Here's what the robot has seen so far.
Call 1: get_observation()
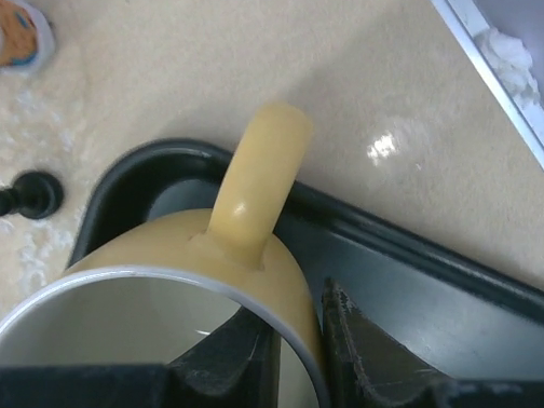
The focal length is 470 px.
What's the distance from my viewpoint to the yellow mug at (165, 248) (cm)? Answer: 10.5 cm.
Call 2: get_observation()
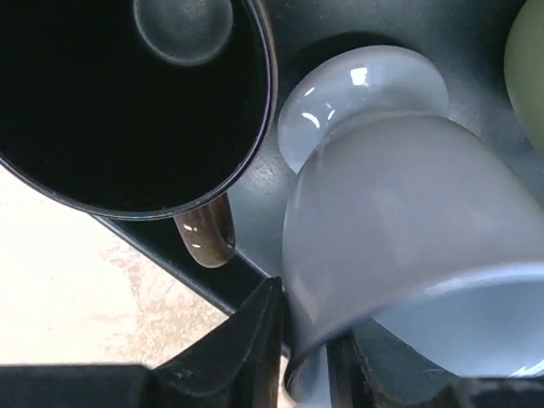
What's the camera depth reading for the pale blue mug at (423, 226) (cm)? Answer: Looks like 10.3 cm.
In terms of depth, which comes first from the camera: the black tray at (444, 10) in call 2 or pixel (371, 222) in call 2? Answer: Pretty sure it's pixel (371, 222) in call 2.
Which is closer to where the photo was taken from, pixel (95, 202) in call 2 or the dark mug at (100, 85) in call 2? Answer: Pixel (95, 202) in call 2 sits closer.
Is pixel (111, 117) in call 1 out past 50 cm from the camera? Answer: no
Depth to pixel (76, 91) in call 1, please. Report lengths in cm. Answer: Pixel (76, 91) in call 1 sits about 20.3 cm away.
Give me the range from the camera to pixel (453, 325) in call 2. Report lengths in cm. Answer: Approximately 14.7 cm.
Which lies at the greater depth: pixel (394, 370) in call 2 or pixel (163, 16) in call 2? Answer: Farther: pixel (163, 16) in call 2
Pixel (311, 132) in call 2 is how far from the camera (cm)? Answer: 16.1 cm, roughly.
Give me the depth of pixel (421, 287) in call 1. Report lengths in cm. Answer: That's 19.5 cm.
